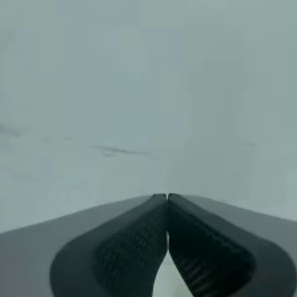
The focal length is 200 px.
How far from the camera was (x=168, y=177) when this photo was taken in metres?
0.513

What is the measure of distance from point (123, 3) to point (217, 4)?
0.928 feet

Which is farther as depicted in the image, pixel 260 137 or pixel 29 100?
pixel 260 137

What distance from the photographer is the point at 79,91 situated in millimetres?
456

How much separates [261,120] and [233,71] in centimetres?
16.7

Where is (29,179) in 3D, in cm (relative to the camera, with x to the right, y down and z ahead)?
(-28.5, 8.5, 47.1)

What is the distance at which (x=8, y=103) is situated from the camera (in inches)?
17.25

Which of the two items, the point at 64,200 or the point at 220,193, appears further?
the point at 220,193

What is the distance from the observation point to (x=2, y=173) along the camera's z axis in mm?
460

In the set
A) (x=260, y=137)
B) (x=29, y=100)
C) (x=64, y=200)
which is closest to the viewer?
(x=29, y=100)

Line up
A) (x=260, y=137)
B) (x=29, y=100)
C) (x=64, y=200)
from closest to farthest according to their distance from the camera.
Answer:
(x=29, y=100)
(x=64, y=200)
(x=260, y=137)

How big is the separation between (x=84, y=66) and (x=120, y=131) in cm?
18.2

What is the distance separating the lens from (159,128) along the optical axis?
49.4cm

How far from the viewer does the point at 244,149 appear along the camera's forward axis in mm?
533

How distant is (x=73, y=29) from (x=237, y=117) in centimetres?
49.5

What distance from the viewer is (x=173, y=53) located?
0.471m

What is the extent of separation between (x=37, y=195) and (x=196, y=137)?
0.417m

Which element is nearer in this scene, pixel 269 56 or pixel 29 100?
pixel 29 100

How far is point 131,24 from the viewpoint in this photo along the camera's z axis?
1.465ft

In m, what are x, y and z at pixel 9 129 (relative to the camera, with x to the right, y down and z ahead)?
(-0.337, -0.029, 0.448)

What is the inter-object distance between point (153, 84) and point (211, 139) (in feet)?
0.676

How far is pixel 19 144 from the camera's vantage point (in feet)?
1.496

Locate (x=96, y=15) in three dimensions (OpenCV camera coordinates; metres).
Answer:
(-0.141, -0.331, 0.432)
